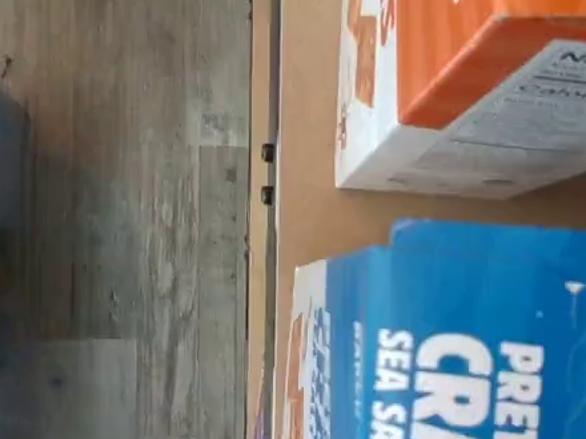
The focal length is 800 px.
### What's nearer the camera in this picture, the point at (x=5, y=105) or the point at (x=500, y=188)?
point at (x=500, y=188)

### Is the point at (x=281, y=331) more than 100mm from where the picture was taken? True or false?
True.

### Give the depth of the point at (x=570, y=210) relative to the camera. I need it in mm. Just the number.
334

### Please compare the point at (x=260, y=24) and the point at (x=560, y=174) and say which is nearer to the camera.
point at (x=560, y=174)

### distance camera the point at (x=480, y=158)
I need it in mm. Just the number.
235

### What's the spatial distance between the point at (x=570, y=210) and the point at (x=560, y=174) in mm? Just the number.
82

